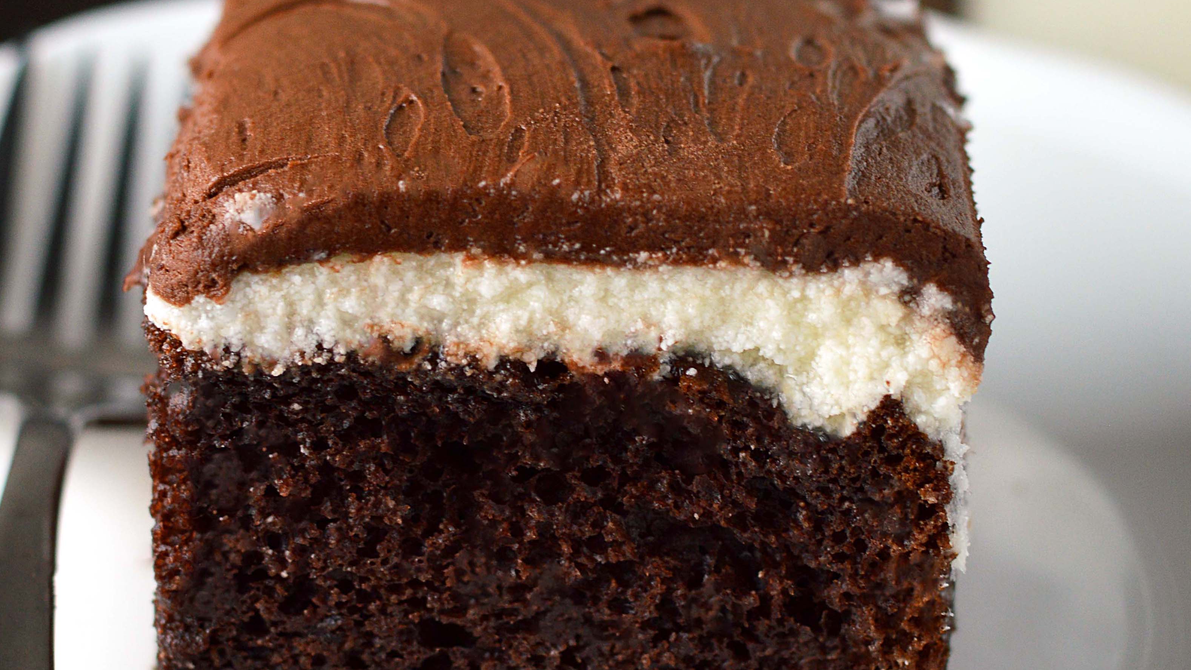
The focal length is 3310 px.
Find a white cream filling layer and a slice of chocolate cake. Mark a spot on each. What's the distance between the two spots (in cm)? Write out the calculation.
White cream filling layer: at (614, 315), depth ≈ 26.2 cm
Slice of chocolate cake: at (557, 392), depth ≈ 26.5 cm
Offset in the image plane ≈ 0.8 cm
Depth offset = 26.5 − 26.2 = 0.3 cm
Straight-line distance = √(offset in the image plane² + depth offset²) = √(0.8² + 0.3²) = 0.9 cm
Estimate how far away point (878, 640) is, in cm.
27.4
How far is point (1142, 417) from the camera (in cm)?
31.8
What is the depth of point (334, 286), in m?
0.261
